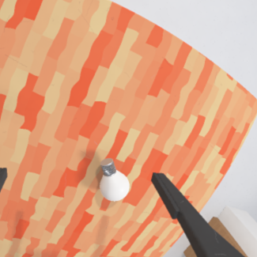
Check which of the bulb @ x=112, y=182 and point x=234, y=64 is farther from the camera. point x=234, y=64
At what distance from the camera does point x=209, y=25 appear (centimetres)? Just the number. 101.7
How far back from the lens is point x=243, y=50 (centimetres)? Just the number. 112.4
Quick one: point x=81, y=160 nearer the lens than point x=16, y=130? Return a boolean. False
Checking: how far is point x=72, y=96 from my camera right now (centimetres)? Just the number. 20.3
I'd like the distance from the camera to point x=88, y=137. Use centimetres. Just the number. 22.1
